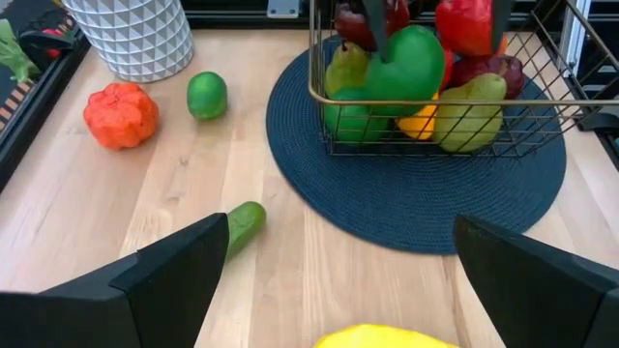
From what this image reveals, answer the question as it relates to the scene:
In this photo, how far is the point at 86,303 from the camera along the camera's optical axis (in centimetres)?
5.0

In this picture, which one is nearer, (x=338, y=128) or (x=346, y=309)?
(x=346, y=309)

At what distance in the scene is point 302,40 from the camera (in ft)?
1.647

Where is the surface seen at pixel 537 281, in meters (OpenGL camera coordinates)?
(0.052, -0.024, -0.072)

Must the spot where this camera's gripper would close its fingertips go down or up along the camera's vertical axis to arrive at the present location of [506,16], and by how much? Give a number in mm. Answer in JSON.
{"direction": "up", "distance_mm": 132}

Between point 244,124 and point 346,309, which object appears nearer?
point 346,309

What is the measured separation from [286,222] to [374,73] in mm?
173

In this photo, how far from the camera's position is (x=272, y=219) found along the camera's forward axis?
13.29 inches

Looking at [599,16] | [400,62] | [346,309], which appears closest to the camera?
[400,62]

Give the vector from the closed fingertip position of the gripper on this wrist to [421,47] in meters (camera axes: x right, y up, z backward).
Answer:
(0.083, 0.129, -0.156)

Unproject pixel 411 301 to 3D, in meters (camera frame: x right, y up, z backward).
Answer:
(0.094, -0.117, -0.294)

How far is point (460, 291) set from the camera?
0.978ft

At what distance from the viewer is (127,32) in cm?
38.0

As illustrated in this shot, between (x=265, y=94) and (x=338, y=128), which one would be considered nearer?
(x=338, y=128)

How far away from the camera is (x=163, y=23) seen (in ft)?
1.312

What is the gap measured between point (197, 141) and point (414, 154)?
0.881 ft

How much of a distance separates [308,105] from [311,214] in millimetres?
157

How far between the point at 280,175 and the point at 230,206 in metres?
0.067

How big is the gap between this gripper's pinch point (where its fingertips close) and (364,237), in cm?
22.3

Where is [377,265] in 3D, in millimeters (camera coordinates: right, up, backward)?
(65, -88, -312)

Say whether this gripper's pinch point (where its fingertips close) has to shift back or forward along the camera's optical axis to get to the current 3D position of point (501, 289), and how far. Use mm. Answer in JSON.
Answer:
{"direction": "back", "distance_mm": 26}

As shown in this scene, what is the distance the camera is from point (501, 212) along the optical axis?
13.38 inches

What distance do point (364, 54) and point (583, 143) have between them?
0.302 m

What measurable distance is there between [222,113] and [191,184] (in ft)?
0.363

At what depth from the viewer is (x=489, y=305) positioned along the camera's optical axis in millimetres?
89

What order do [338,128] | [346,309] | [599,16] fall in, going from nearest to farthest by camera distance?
[346,309] < [338,128] < [599,16]

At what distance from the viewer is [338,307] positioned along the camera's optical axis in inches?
11.47
